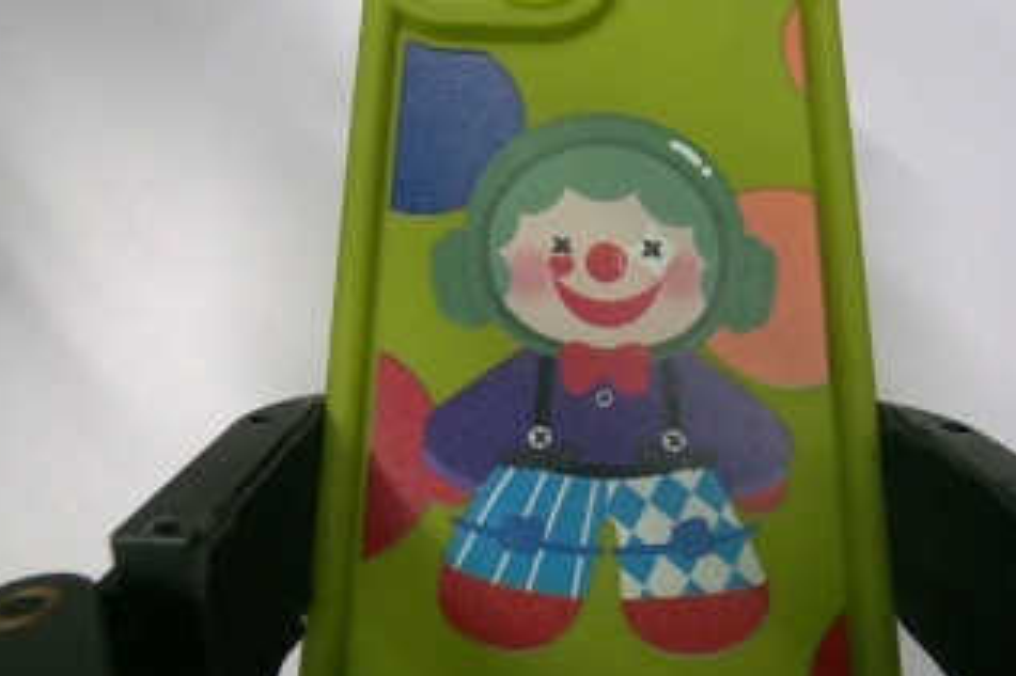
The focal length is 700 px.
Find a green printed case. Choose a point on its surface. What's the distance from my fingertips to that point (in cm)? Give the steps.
Where the fingertips would meet: at (580, 425), depth ≈ 11.2 cm
Green printed case: at (604, 562), depth ≈ 7.8 cm
Forward = object depth - fingertip depth = 7.8 - 11.2 = -3.4 cm
Right of the fingertips ≈ 0.0 cm
Down from the fingertips ≈ 1.3 cm
Distance = sqrt(forward^2 + right^2 + down^2) = sqrt((-3.4)^2 + 0.0^2 + 1.3^2) = 3.6 cm
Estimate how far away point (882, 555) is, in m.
0.078
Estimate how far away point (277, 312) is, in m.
0.164
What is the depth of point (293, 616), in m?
0.075
